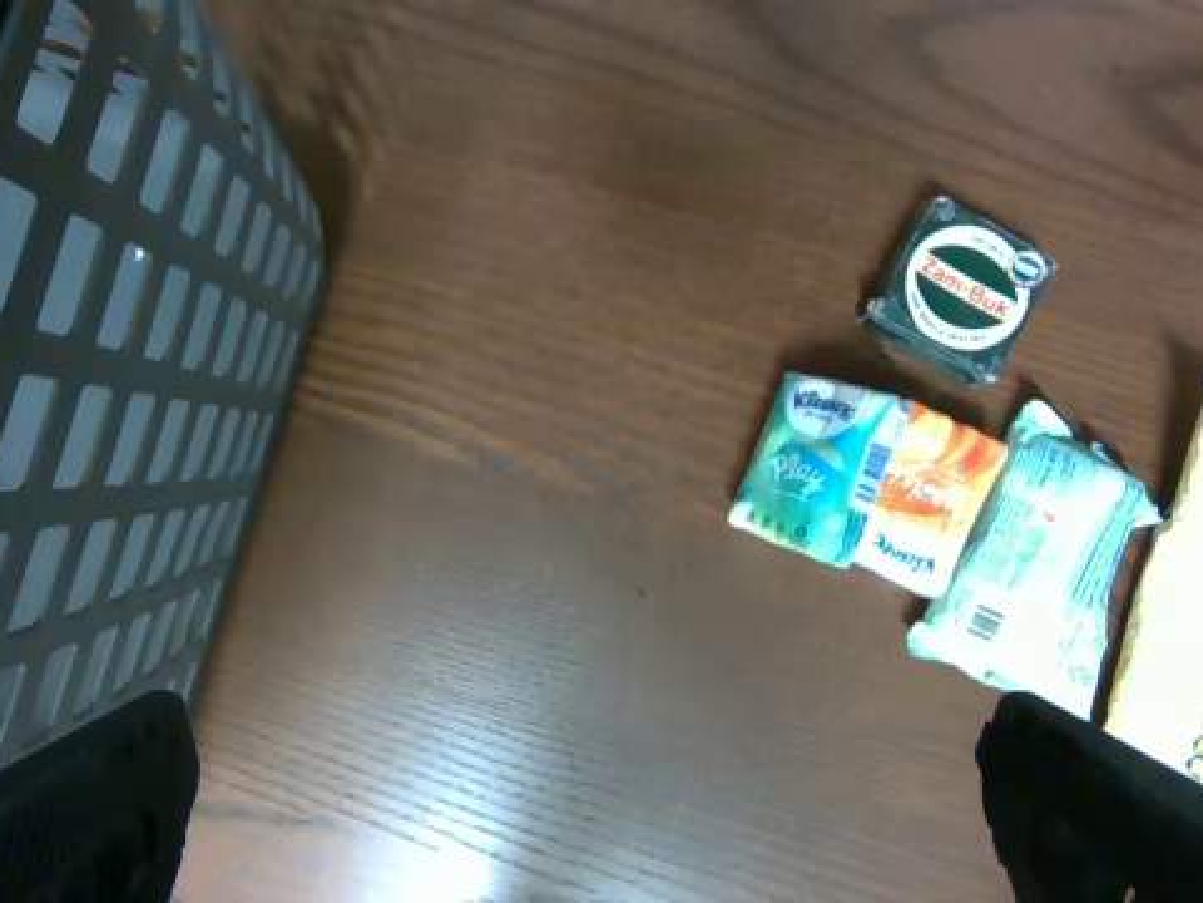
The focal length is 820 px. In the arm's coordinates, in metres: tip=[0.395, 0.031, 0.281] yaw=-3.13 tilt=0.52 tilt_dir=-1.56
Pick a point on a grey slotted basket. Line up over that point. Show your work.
Grey slotted basket: pixel (8, 535)
Where the gripper would land: (577, 564)
Error right in the picture ~ -0.133 m
Error up in the picture ~ 0.019 m
Picture right, in the arm's axes = (cos(yaw), sin(yaw)) = (cos(-3.13), sin(-3.13)) = (-1.000, -0.012)
Picture up, in the arm's axes = (-sin(yaw), cos(yaw)) = (0.012, -1.000)
Move = error right * picture right + error up * picture up = -0.133 * (-1.000, -0.012) + 0.019 * (0.012, -1.000) = (0.133, -0.017) m
Target = tip + move = (0.395, 0.031) + (0.133, -0.017) = (0.528, 0.014) m
Length of the move = sqrt(0.133**2 + (-0.017)**2) = 0.134 m
Lined up to begin with (within 0.02 m)? 0.134 >= 0.02, so no
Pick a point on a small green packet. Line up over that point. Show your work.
Small green packet: pixel (966, 279)
Where the gripper would land: (577, 564)
Error right in the picture ~ 0.171 m
Error up in the picture ~ 0.129 m
Picture right, in the arm's axes = (cos(yaw), sin(yaw)) = (cos(-3.13), sin(-3.13)) = (-1.000, -0.012)
Picture up, in the arm's axes = (-sin(yaw), cos(yaw)) = (0.012, -1.000)
Move = error right * picture right + error up * picture up = 0.171 * (-1.000, -0.012) + 0.129 * (0.012, -1.000) = (-0.169, -0.131) m
Target = tip + move = (0.395, 0.031) + (-0.169, -0.131) = (0.226, -0.100) m
Length of the move = sqrt((-0.169)**2 + (-0.131)**2) = 0.214 m
Lined up to begin with (within 0.02 m)? 0.214 >= 0.02, so no
